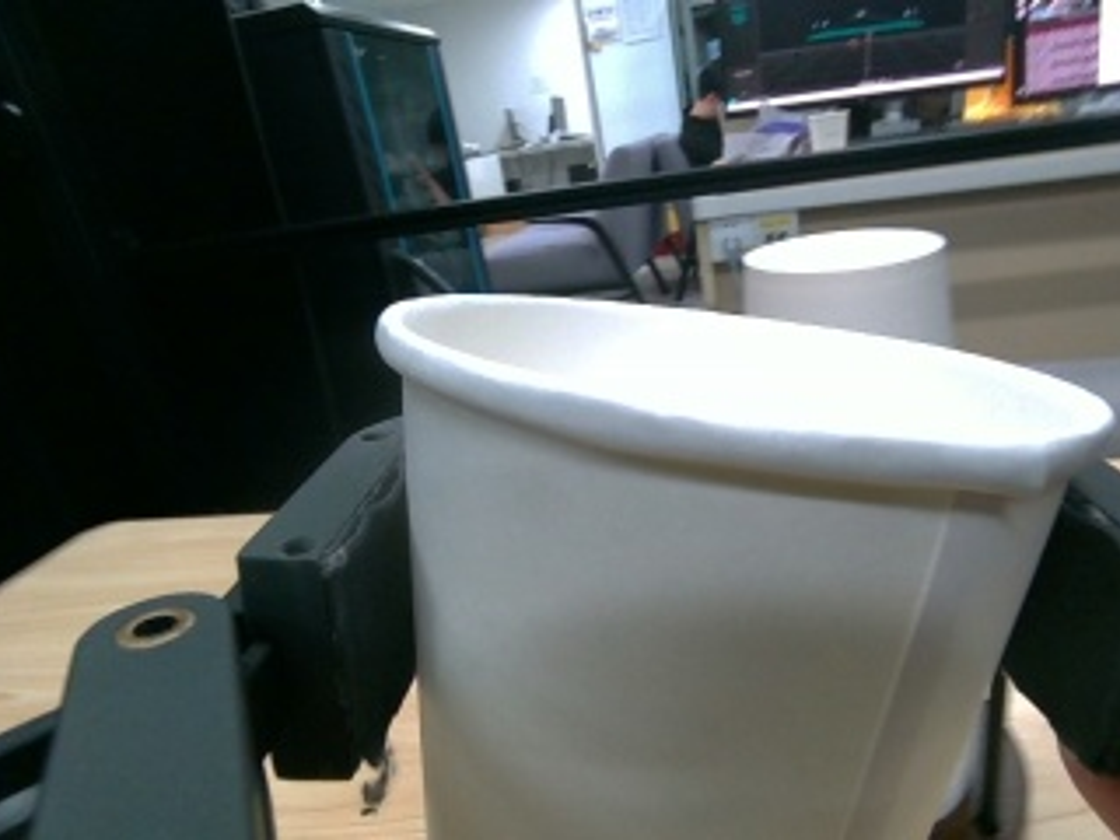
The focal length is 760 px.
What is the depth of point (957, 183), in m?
1.378
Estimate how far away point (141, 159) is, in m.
1.240
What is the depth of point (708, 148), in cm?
323.0
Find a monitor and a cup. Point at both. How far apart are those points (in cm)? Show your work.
Monitor: at (810, 50), depth ≈ 163.5 cm
Cup: at (862, 278), depth ≈ 19.2 cm
Offset across the image ≈ 83.2 cm
Depth offset = 163.5 − 19.2 = 144.3 cm
Straight-line distance = √(offset across the image² + depth offset²) = √(83.2² + 144.3²) = 166.6 cm
